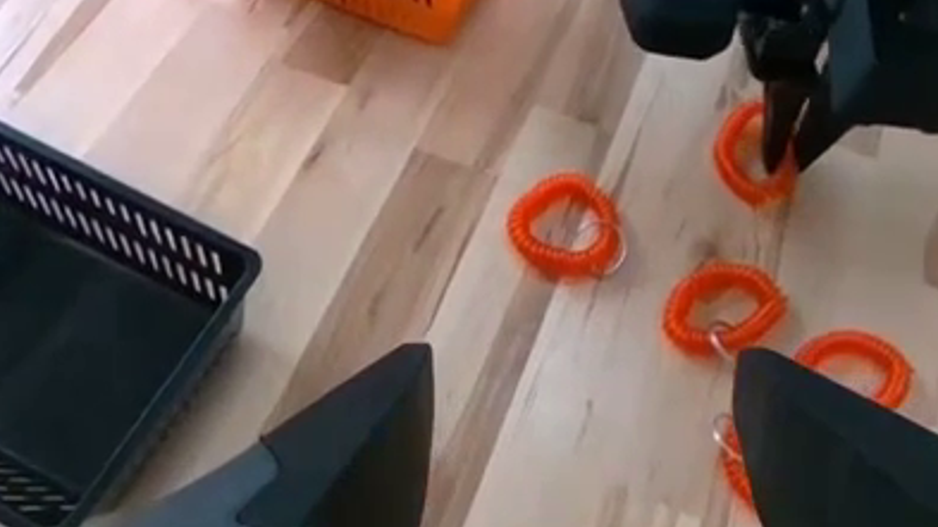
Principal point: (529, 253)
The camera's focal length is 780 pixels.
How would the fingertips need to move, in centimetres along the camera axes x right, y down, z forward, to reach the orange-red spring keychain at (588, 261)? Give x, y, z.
1.7, -1.6, 24.1

